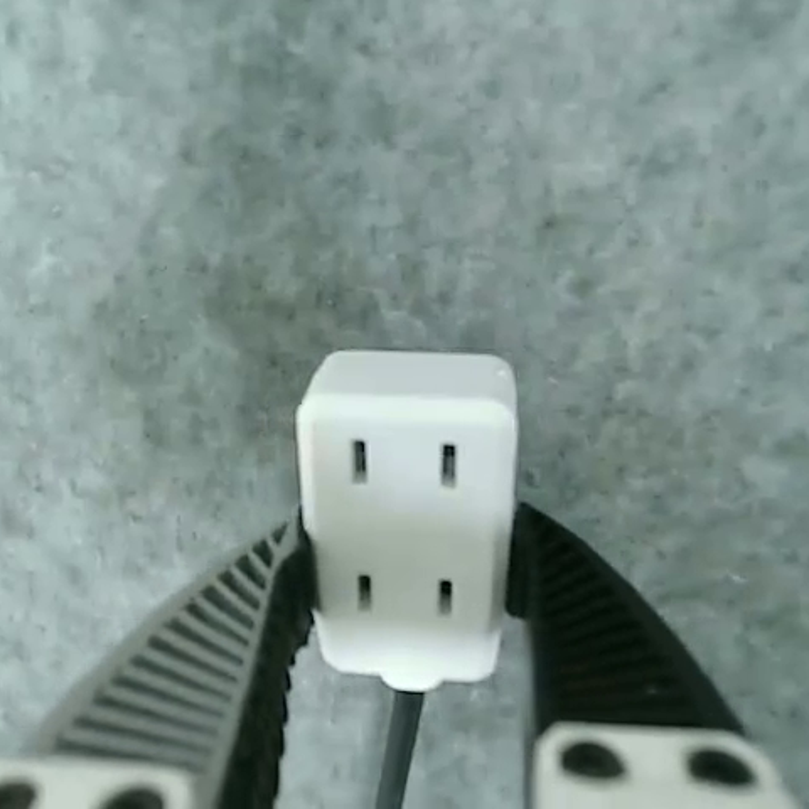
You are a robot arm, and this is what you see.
1. longest dimension the white two-outlet socket block
Give it in metres. Answer in JSON.
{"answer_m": 0.055}
2. Please check if the white two-outlet socket block's width goes beyond 0.02 meters. Answer in JSON.
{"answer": true}
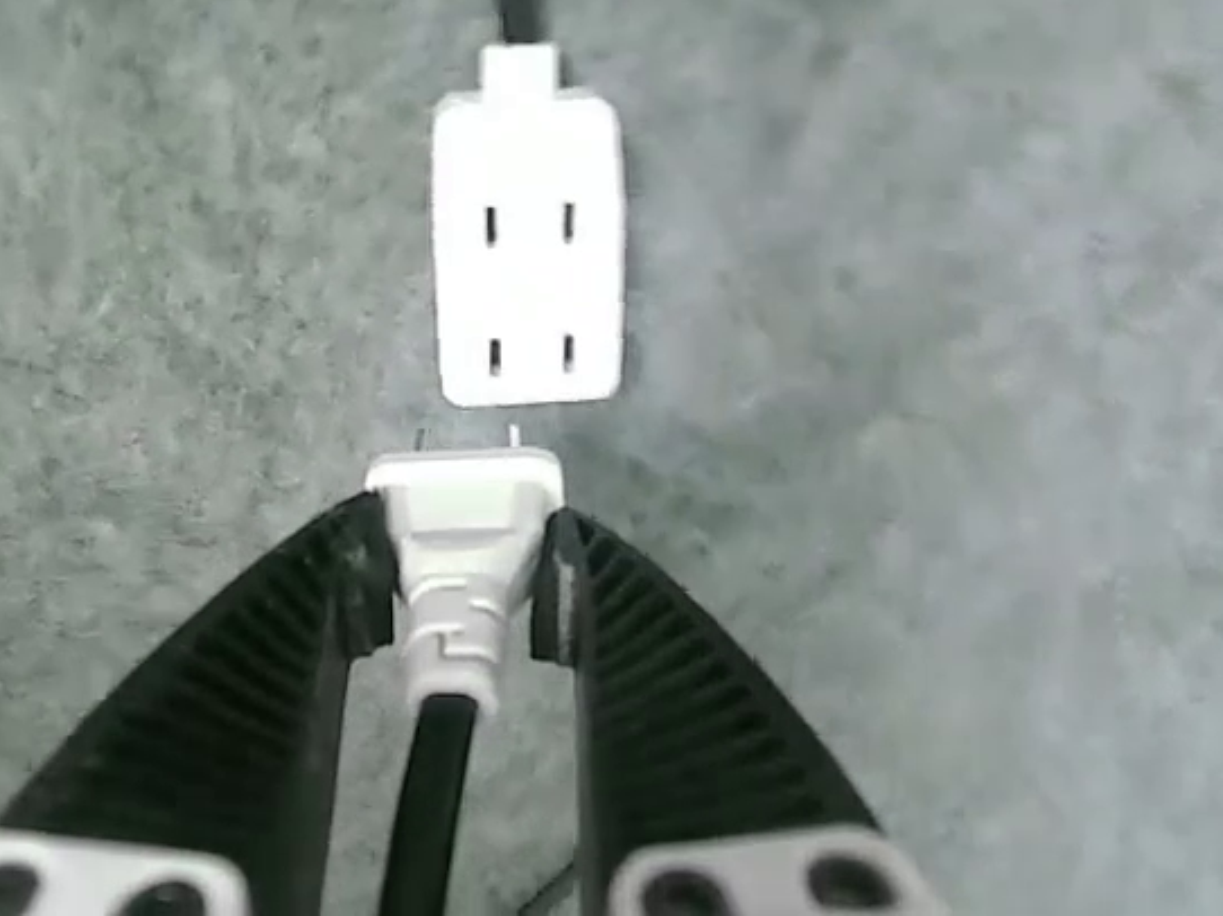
3. longest dimension the outlet
Give it in metres. Answer in JSON.
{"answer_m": 0.053}
